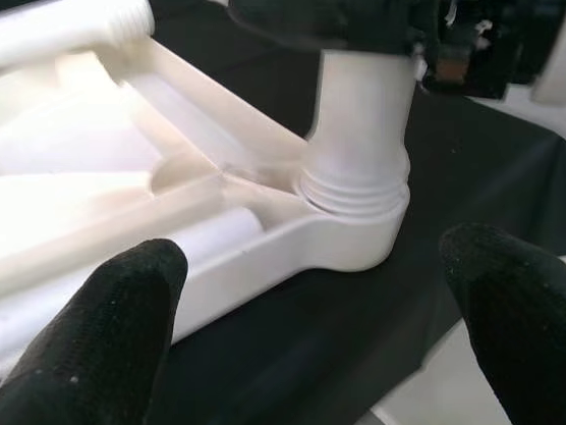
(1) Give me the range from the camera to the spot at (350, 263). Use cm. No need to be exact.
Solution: 22 cm.
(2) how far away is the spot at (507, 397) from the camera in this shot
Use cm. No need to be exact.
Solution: The camera is 8 cm from the spot at (507, 397).
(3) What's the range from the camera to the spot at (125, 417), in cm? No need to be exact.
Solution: Roughly 7 cm from the viewpoint.
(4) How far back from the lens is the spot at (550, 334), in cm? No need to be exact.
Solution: Looks like 7 cm.
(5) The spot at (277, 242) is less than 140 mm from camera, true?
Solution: nope
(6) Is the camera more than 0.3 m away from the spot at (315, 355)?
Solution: nope
